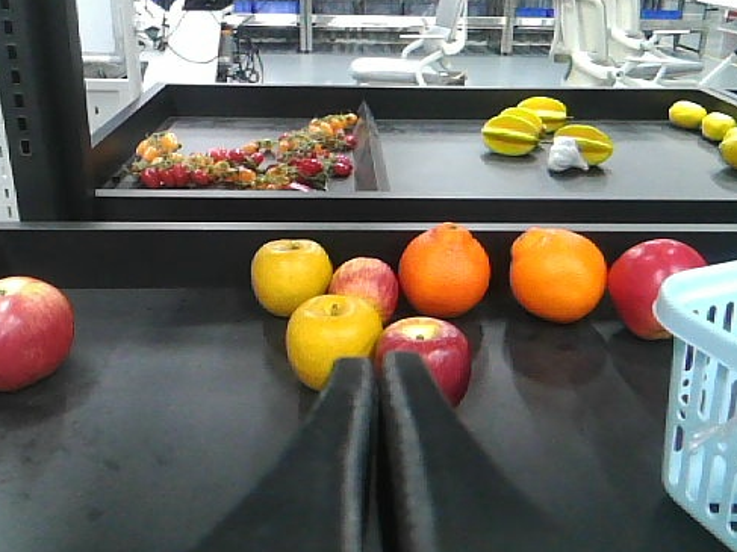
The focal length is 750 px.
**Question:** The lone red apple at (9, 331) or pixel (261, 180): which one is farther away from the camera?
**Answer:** pixel (261, 180)

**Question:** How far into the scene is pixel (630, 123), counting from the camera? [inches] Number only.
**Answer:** 62.3

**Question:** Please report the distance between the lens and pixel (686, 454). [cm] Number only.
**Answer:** 49.0

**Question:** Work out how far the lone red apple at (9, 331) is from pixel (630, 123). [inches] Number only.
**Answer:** 53.1

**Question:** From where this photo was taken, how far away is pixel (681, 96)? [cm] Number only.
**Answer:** 156.8

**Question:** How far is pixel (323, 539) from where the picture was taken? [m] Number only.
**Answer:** 0.070

